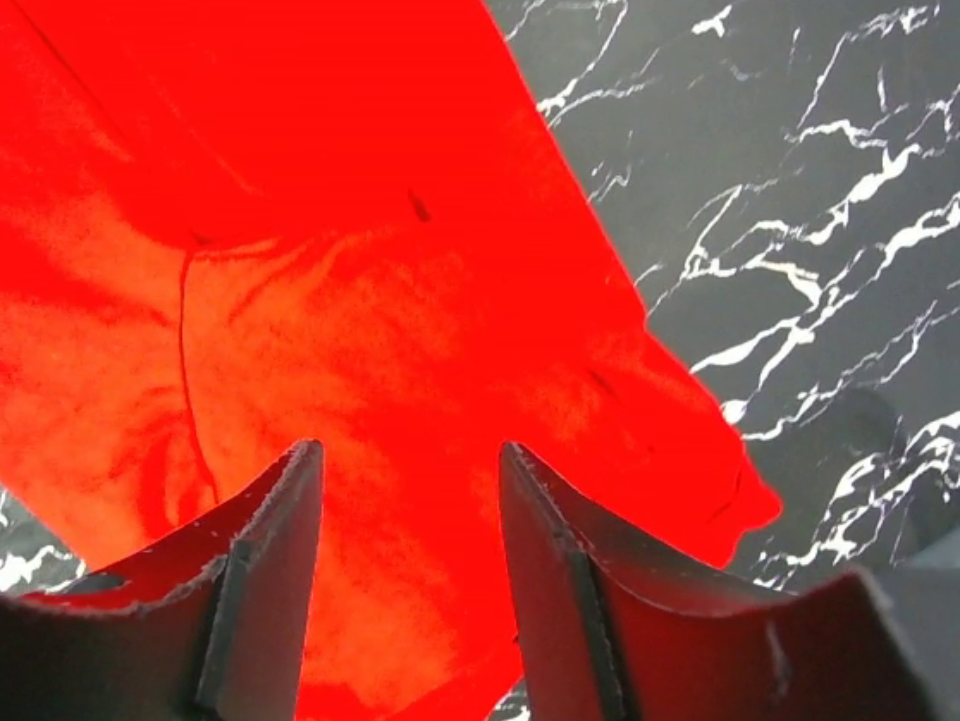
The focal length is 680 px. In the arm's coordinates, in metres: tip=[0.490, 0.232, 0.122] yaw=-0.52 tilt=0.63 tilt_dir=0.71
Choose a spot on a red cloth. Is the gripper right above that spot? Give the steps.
Red cloth: pixel (209, 205)
Where the gripper would land: (343, 345)
Gap right in the image ≈ -0.043 m
Gap up in the image ≈ 0.050 m
Image right, in the arm's axes = (cos(yaw), sin(yaw)) = (cos(-0.52), sin(-0.52)) = (0.868, -0.497)
Image up, in the arm's axes = (-sin(yaw), cos(yaw)) = (0.497, 0.868)
Move = gap right · image right + gap up · image up = -0.043 · (0.868, -0.497) + 0.050 · (0.497, 0.868) = (-0.012, 0.065) m
Goal = tip + move = (0.490, 0.232) + (-0.012, 0.065) = (0.478, 0.297) m
Distance to move = √((-0.012)² + 0.065²) = 0.066 m
Lined up (within 0.02 m)? 0.066 ≥ 0.02, so no
